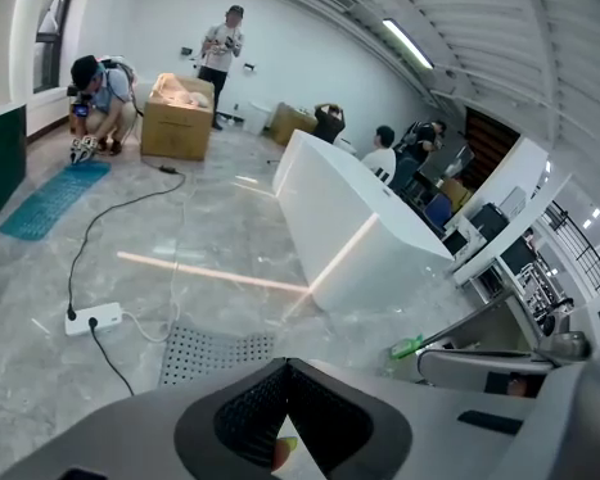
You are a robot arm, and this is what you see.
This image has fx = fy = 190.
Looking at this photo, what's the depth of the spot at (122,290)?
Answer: It's roughly 23.8 inches from the lens.
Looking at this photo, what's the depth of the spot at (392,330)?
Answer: It's roughly 46.9 inches from the lens.
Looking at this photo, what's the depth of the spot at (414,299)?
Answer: It's roughly 64.4 inches from the lens.
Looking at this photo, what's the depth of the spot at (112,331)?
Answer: It's roughly 18.8 inches from the lens.
